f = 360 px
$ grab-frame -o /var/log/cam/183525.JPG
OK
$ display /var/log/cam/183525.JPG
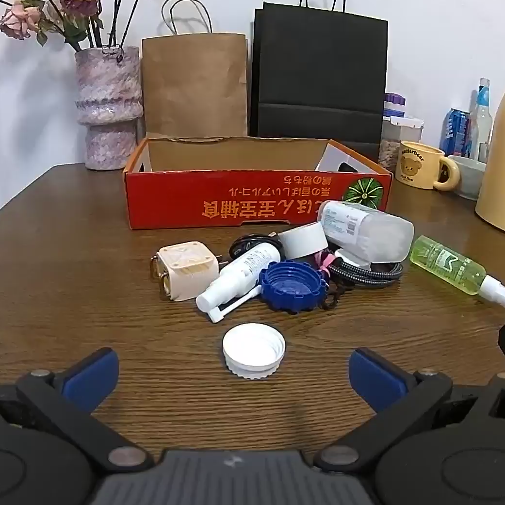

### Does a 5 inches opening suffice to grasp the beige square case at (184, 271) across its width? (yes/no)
Yes

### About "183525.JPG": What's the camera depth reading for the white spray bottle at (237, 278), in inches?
11

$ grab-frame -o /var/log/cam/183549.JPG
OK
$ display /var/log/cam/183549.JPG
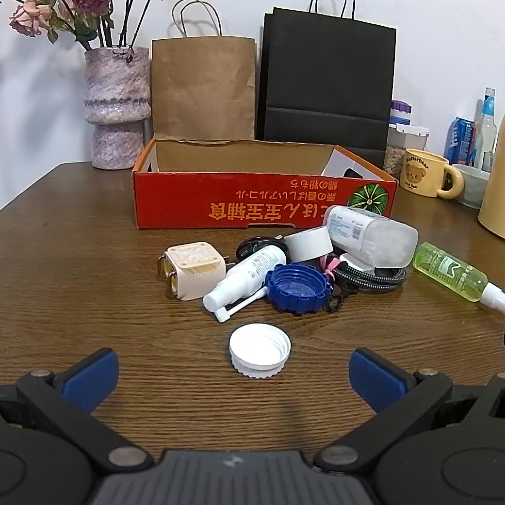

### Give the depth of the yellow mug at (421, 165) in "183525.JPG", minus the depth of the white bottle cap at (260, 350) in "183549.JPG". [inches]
15

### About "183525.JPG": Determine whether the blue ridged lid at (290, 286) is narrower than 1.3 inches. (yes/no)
No

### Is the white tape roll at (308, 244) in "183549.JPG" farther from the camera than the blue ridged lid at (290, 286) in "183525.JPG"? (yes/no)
Yes

